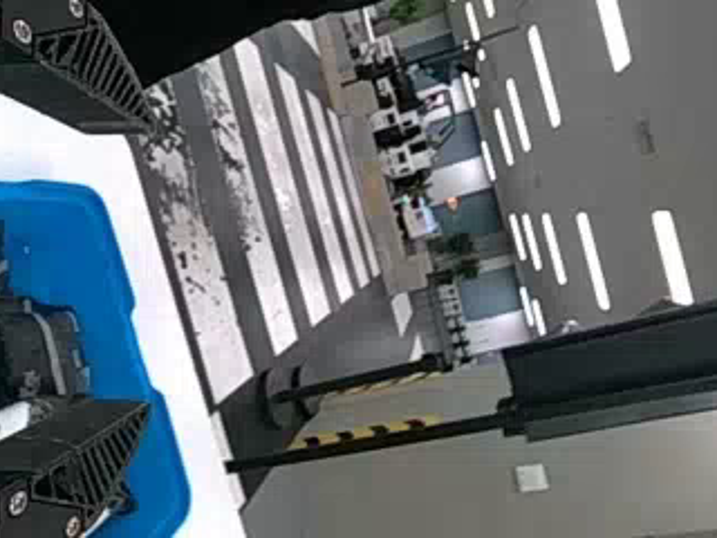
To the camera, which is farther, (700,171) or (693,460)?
(700,171)

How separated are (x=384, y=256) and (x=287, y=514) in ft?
17.138

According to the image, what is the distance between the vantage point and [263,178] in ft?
10.576

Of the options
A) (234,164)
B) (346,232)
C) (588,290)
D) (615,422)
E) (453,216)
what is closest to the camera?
(615,422)

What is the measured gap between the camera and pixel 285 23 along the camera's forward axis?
5018 millimetres

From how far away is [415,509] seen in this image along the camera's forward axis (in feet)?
8.119

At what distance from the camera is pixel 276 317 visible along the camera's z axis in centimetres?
286.7

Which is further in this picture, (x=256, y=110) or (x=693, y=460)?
(x=256, y=110)

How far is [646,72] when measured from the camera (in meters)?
3.617

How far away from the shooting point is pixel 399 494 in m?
2.482

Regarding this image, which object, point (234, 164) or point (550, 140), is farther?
point (550, 140)

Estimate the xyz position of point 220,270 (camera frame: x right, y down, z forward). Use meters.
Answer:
(-0.679, 0.005, 2.344)

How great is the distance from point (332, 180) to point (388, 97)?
14.916 ft

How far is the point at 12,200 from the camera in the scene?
355 mm

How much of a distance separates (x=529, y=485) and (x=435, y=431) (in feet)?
3.386

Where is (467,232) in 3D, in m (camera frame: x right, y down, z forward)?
(3.028, -1.043, 13.872)

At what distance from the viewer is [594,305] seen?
680.1 cm

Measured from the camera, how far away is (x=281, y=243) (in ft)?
10.616

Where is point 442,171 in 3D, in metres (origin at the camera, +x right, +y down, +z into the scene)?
(2.352, -2.768, 13.912)

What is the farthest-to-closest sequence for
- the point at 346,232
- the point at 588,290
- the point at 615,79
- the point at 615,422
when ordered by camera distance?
1. the point at 588,290
2. the point at 346,232
3. the point at 615,79
4. the point at 615,422

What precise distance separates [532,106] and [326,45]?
3204mm

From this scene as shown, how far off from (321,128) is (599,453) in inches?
167.01

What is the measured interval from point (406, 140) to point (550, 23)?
4.416 metres
